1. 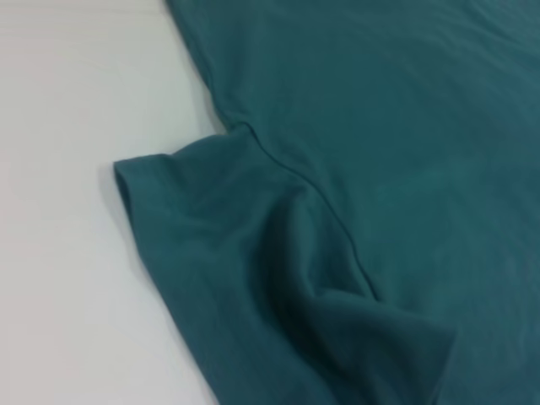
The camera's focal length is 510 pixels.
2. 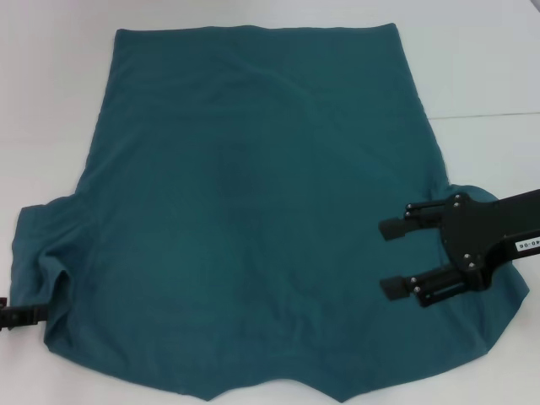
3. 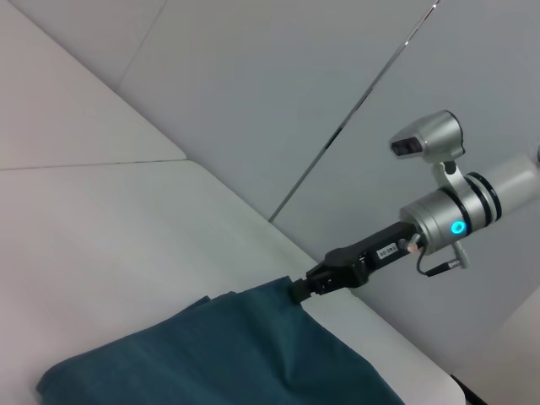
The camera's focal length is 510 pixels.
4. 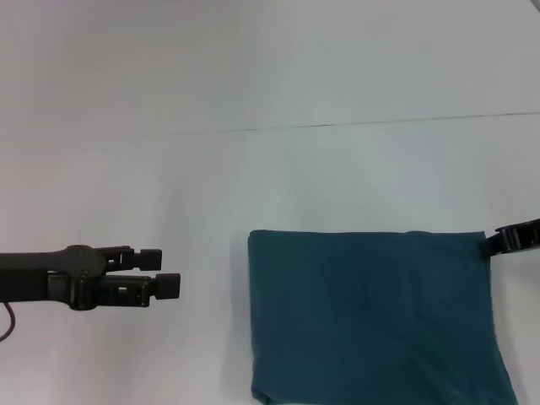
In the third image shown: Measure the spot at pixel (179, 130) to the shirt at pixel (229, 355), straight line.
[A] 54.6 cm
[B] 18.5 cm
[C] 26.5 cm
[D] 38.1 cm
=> A
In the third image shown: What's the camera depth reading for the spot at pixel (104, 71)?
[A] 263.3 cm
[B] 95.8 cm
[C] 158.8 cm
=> B
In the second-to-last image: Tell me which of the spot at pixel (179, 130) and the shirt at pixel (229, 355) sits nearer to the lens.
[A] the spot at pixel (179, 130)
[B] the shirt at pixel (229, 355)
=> B
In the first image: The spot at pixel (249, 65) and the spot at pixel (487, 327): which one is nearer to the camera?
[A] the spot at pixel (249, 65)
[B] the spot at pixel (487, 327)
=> B
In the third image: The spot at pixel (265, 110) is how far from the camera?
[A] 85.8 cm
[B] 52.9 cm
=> A
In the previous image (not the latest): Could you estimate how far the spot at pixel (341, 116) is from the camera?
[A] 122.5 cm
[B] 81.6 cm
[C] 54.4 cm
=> B
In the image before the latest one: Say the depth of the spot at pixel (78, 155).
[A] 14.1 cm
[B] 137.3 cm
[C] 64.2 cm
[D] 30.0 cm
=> C
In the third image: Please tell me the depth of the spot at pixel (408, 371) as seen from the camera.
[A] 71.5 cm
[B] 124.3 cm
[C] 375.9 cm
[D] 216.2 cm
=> A
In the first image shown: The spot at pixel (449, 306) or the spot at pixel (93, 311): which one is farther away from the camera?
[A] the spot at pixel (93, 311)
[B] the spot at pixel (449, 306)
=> B
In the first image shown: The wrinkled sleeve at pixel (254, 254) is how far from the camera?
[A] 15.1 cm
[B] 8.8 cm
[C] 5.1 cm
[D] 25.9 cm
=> D
